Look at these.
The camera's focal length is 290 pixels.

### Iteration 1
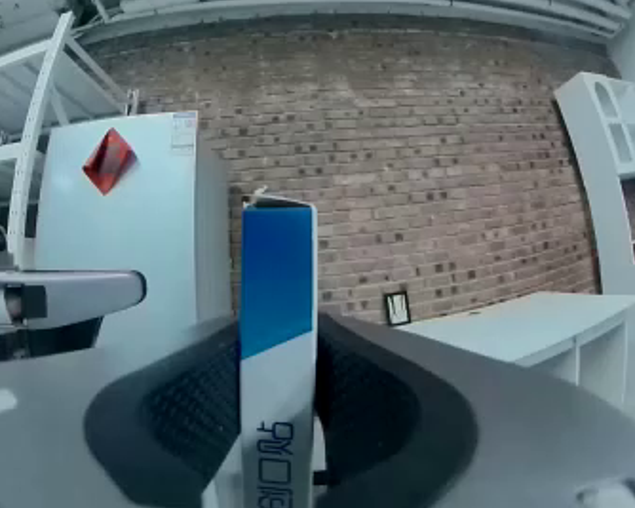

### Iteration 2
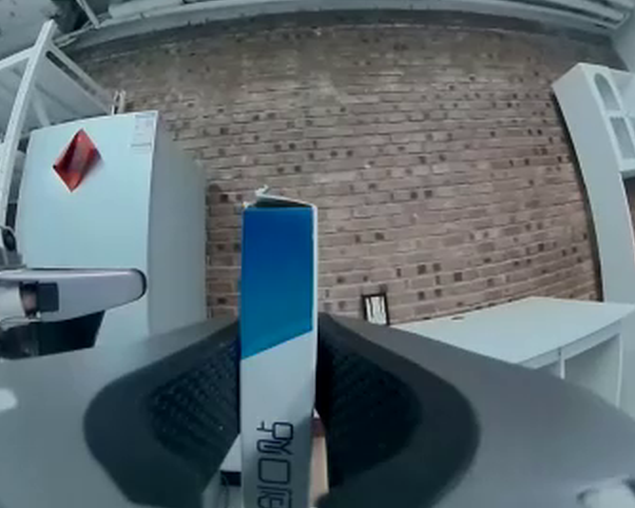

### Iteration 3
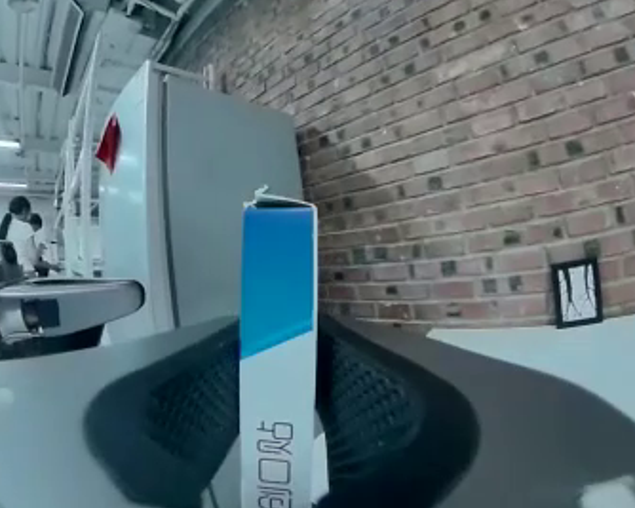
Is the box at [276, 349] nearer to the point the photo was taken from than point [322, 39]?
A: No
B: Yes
B: Yes
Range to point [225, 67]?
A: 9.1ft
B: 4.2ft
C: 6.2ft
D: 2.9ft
B: 4.2ft
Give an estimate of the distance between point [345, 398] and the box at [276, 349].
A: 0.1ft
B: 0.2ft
A: 0.1ft
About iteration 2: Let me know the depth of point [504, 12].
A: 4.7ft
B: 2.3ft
A: 4.7ft
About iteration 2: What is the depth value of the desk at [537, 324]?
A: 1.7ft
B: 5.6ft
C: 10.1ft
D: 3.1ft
D: 3.1ft
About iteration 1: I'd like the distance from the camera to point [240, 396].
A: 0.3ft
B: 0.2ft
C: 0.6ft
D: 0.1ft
A: 0.3ft
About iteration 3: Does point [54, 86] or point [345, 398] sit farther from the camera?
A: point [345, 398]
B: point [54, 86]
B: point [54, 86]
